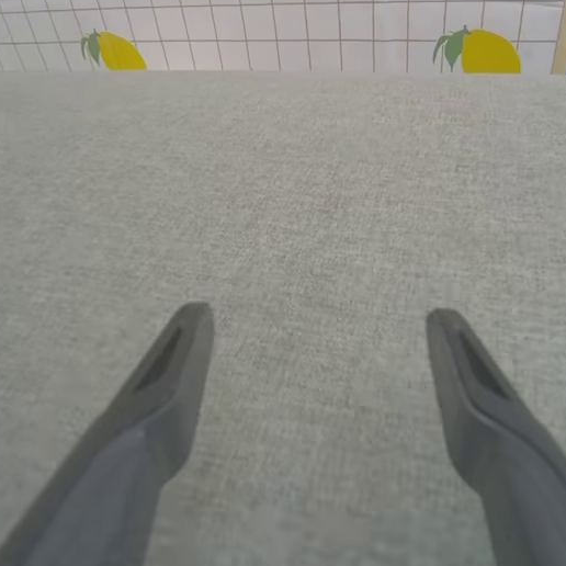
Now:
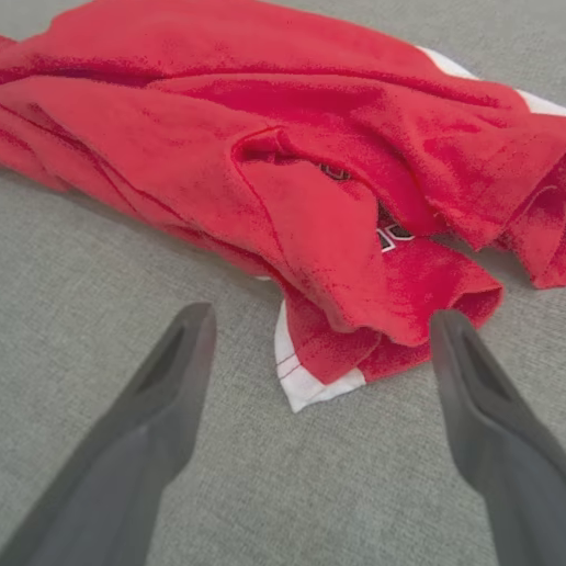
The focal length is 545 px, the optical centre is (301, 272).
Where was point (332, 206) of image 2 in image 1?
moved
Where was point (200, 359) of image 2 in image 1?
on the gripper
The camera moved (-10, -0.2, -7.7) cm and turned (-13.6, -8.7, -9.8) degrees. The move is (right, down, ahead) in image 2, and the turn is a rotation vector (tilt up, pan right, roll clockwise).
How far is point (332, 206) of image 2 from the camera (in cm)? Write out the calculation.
Same point in image 1: it moved, so can't triangulate
Depth ~ 18.3 cm
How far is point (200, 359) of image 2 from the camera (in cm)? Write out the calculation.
Same point in image 1: it moves with the camera, so can't triangulate
Depth ~ 9.5 cm
